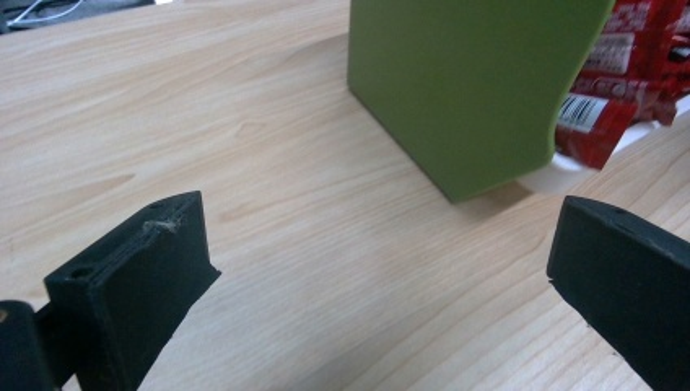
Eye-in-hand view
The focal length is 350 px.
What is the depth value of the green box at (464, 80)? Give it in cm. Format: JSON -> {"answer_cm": 15.3}
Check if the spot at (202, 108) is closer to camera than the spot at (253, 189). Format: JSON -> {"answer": false}
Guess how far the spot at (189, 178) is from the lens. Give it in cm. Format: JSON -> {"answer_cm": 20.5}
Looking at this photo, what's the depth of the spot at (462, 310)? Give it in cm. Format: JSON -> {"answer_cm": 16.6}
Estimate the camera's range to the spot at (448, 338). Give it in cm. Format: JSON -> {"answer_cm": 15.8}
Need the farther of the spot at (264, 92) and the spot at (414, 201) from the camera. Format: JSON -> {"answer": "spot at (264, 92)"}
